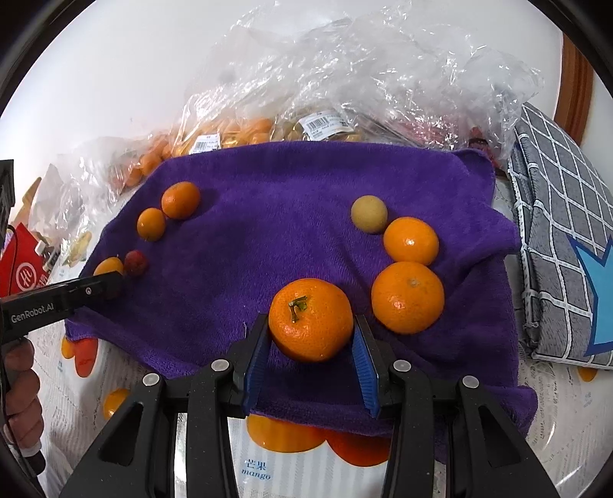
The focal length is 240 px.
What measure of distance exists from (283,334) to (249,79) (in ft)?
1.07

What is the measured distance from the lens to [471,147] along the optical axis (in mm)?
179

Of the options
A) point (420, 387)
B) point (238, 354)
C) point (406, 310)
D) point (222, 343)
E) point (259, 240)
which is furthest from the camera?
point (259, 240)

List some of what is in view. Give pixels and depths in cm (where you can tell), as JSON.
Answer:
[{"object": "smaller orange", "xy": [410, 241], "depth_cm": 13.0}, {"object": "pale yellow-green fruit", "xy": [369, 213], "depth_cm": 15.4}, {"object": "round mandarin", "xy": [310, 320], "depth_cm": 9.8}, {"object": "large mandarin", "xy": [408, 297], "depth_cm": 10.8}, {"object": "blue star", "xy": [602, 290]}]

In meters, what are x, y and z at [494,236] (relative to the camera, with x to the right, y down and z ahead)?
(0.108, -0.014, 0.108)

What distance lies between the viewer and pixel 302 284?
4.34 inches

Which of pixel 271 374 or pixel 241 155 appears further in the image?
pixel 241 155

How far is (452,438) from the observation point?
48mm

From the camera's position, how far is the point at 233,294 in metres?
0.15

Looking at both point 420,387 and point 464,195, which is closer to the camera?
point 420,387

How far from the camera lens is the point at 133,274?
164mm

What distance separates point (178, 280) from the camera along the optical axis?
0.16 meters

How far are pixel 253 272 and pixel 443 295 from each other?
0.12 metres

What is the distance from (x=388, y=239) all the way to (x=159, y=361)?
0.15 metres

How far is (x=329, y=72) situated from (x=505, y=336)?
0.31m

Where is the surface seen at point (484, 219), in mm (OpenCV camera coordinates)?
(110, -26, 119)

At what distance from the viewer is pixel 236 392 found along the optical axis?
0.07 meters

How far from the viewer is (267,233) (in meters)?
0.18
